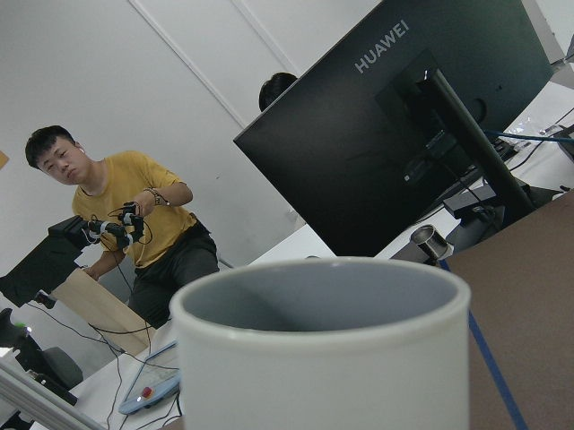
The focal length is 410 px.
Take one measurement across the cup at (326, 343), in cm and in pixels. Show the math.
Actual span ≈ 8.2 cm
Edge pixels: (178, 343), (466, 343)
Span in pixels = 466 - 178 = 288 px
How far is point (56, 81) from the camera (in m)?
2.32
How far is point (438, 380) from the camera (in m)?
0.11
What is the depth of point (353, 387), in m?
0.10
